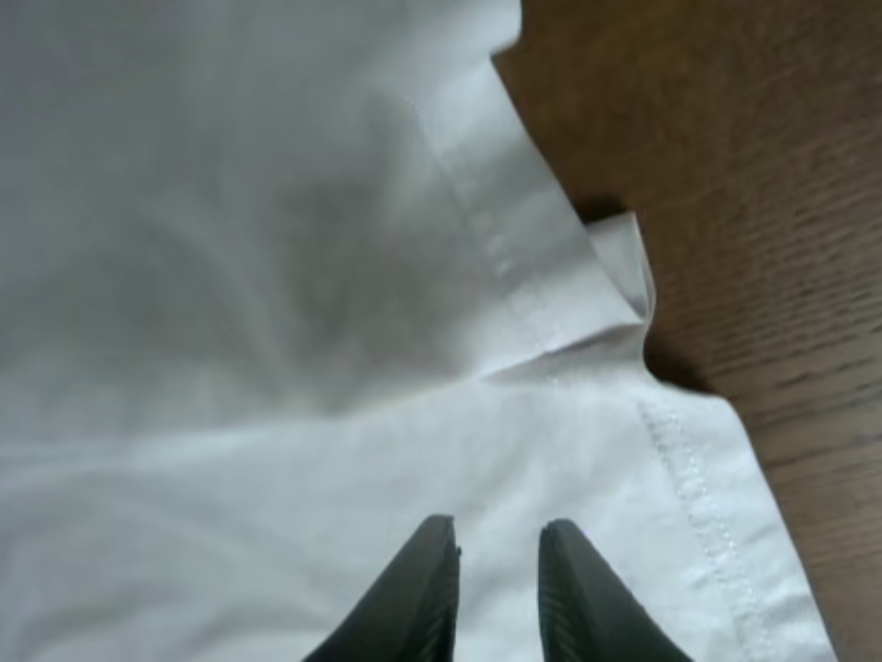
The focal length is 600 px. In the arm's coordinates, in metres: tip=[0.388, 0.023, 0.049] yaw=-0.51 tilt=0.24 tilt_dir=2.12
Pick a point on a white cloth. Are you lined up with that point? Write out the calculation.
White cloth: pixel (283, 319)
Going straight down, the gripper lands at: (544, 401)
Error right in the image ≈ -0.070 m
Error up in the image ≈ 0.016 m
Image right, in the arm's axes = (cos(yaw), sin(yaw)) = (cos(-0.51), sin(-0.51)) = (0.873, -0.488)
Image up, in the arm's axes = (-sin(yaw), cos(yaw)) = (0.488, 0.873)
Move = error right × image right + error up × image up = -0.070 × (0.873, -0.488) + 0.016 × (0.488, 0.873) = (-0.053, 0.048) m
Target = tip + move = (0.388, 0.023) + (-0.053, 0.048) = (0.335, 0.071) m
Length of the move = √((-0.053)² + 0.048²) = 0.072 m
Lined up (within 0.02 m)? 0.072 ≥ 0.02, so no
